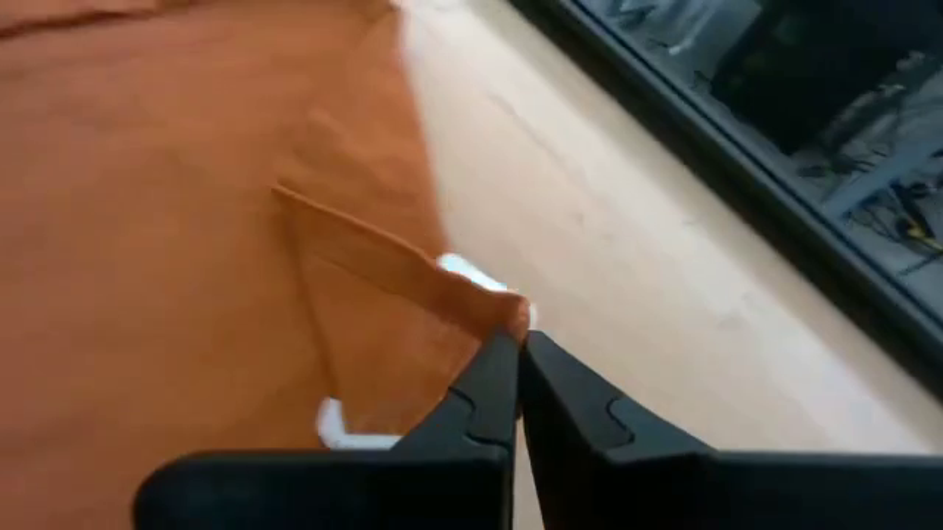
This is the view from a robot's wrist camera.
Prompt: How far are you from the fabric near 208,304? Measure from the fingertips. Measure in cm.
Response: 8.7 cm

